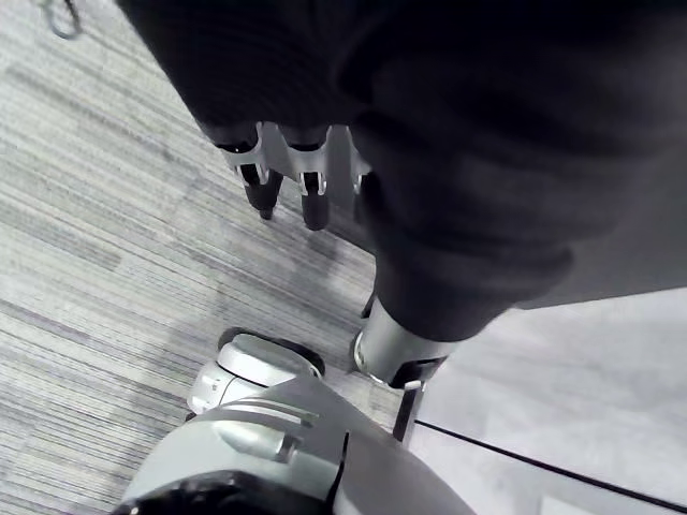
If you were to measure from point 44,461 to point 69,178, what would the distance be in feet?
1.47

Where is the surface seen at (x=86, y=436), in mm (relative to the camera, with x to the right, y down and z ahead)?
(-416, 261, 513)

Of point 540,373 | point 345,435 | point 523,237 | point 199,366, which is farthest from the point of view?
point 199,366

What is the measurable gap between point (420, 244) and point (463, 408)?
1.711 ft

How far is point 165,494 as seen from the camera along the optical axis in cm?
8.7

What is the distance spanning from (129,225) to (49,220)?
0.362 feet

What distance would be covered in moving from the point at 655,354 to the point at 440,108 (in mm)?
412

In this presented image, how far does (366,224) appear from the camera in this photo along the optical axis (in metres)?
0.09

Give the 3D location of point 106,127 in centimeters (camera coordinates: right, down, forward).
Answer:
(-42.7, -25.0, 57.0)

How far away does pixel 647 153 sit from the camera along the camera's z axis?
0.218 ft

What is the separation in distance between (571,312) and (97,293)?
71.6 centimetres

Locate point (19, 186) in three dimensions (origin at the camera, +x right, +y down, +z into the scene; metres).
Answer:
(-0.527, -0.134, 0.515)

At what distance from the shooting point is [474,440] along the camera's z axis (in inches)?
18.77

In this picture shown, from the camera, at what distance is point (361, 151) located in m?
0.07

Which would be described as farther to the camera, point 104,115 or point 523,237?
point 104,115

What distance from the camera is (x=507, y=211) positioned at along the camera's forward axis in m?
0.08

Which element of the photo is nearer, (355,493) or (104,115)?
(355,493)

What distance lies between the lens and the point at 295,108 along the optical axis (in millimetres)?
73

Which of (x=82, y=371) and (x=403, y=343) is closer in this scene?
(x=403, y=343)

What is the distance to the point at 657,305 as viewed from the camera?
350 millimetres

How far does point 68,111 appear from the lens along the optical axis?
553 mm

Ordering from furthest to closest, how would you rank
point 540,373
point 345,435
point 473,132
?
point 540,373, point 345,435, point 473,132

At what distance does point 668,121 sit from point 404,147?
5.1 centimetres
